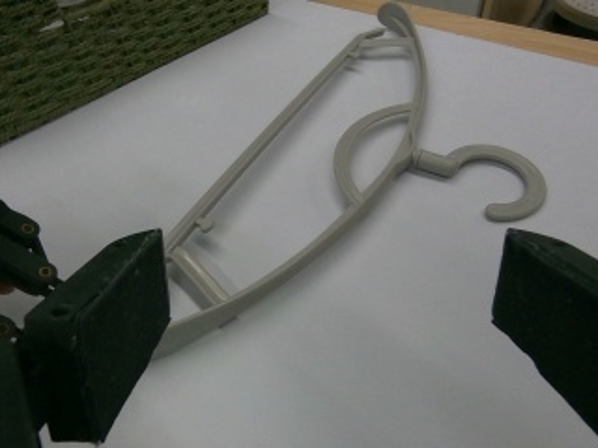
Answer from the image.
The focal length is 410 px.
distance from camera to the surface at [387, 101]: 0.336 m
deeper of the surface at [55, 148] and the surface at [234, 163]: the surface at [55, 148]
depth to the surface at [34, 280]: 0.181 m
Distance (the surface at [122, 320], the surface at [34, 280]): 0.136 m
